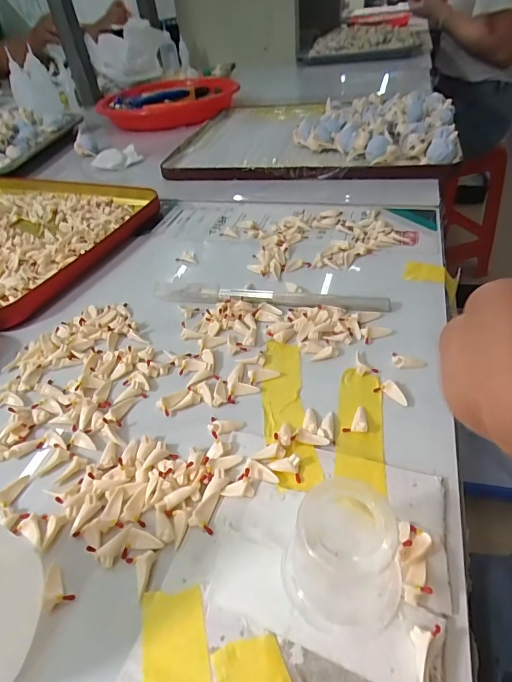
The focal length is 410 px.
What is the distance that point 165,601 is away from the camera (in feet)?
0.449

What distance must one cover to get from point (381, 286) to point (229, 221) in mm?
158

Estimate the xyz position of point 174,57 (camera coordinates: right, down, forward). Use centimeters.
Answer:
(-18.7, -65.3, 94.0)

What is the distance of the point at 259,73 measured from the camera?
3.040ft

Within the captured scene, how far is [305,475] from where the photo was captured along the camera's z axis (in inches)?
6.55

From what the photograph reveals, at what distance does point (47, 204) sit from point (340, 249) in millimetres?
297

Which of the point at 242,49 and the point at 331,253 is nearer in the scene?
the point at 331,253

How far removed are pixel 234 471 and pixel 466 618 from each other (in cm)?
9.2

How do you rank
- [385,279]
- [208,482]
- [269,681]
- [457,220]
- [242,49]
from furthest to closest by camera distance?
[457,220] → [242,49] → [385,279] → [208,482] → [269,681]

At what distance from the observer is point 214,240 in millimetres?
333

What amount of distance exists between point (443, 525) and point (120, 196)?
385mm

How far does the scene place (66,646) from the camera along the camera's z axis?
5.24 inches

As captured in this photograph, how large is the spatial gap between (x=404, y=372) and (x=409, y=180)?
0.803 ft

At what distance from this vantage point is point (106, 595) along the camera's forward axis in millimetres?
143

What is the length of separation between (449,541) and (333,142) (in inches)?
15.80

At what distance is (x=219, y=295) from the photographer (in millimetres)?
263

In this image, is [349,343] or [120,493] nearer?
[120,493]

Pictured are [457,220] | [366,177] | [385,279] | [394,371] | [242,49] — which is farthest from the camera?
[457,220]

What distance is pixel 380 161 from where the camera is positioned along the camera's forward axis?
1.285 ft

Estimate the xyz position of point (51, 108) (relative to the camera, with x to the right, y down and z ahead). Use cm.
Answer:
(-38.7, -44.1, 77.5)

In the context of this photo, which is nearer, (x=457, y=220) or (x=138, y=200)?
(x=138, y=200)

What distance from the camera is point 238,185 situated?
0.420 meters

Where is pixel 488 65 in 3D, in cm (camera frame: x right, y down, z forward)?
(83.4, -98.7, 146.6)
